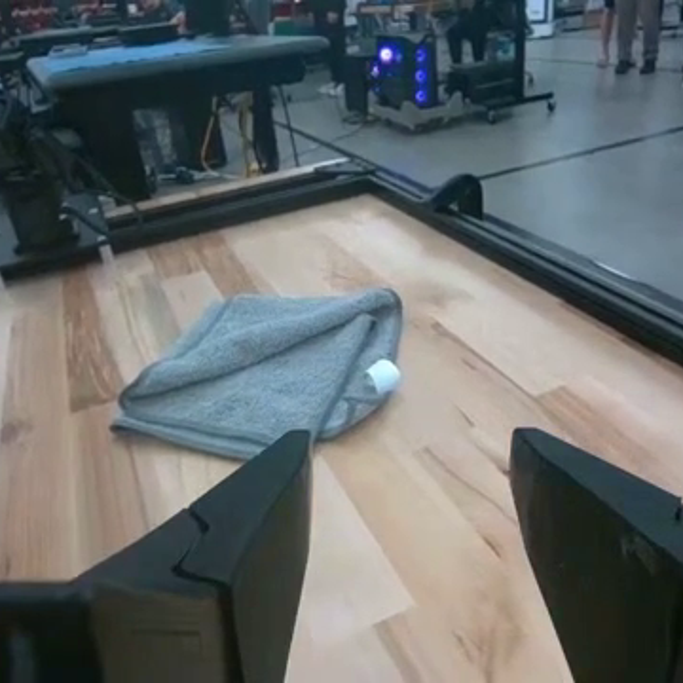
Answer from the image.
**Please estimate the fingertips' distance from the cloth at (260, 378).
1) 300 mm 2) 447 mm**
1

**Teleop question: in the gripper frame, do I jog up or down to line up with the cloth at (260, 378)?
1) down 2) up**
1

